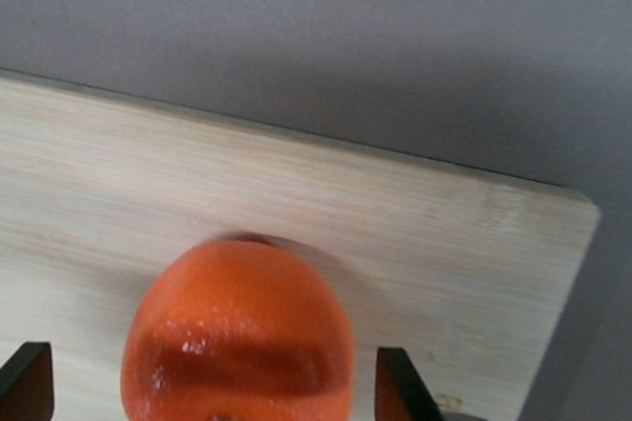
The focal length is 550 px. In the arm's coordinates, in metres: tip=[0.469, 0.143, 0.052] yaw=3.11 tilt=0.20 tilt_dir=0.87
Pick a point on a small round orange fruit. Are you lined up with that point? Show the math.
Small round orange fruit: at (238, 365)
Spot straight below the gripper: (215, 376)
Offset right in the image ~ 0.009 m
Offset up in the image ~ 0.009 m
Image right, in the arm's axes = (cos(yaw), sin(yaw)) = (cos(3.11), sin(3.11)) = (-1.000, 0.032)
Image up, in the arm's axes = (-sin(yaw), cos(yaw)) = (-0.032, -1.000)
Move = offset right * image right + offset up * image up = 0.009 * (-1.000, 0.032) + 0.009 * (-0.032, -1.000) = (-0.009, -0.009) m
New position = tip + move = (0.469, 0.143) + (-0.009, -0.009) = (0.460, 0.134) m
Distance to move = sqrt((-0.009)**2 + (-0.009)**2) = 0.013 m
Lined up (within 0.02 m)? 0.013 < 0.02, so yes
